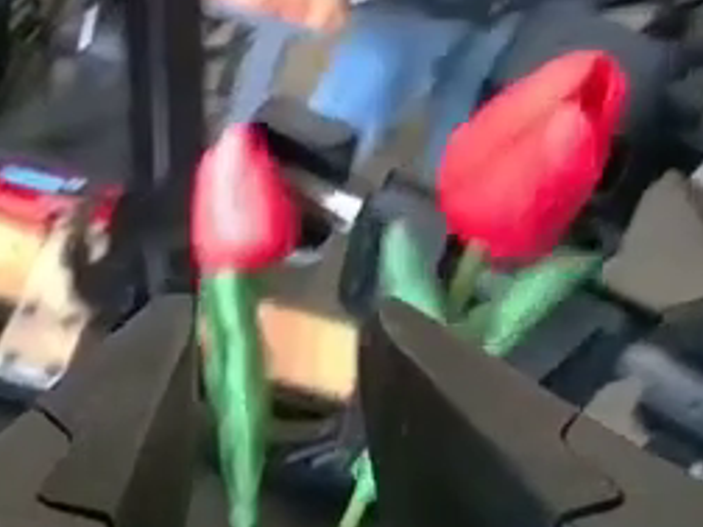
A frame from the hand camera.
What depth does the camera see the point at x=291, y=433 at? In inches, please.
The range from the camera to the point at x=291, y=433 is 24.7 in.
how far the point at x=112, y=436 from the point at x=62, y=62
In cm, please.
From the point at x=112, y=436 to the point at x=62, y=62 it is 247.4 cm.
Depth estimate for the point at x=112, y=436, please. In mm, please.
The point at x=112, y=436 sits 68 mm from the camera.
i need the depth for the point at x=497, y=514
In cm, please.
Along the camera's viewing axis, the point at x=497, y=514 is 7.3 cm out.
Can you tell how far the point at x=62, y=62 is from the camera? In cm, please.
The point at x=62, y=62 has a depth from the camera of 235.2 cm.
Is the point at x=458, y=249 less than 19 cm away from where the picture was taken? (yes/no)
no
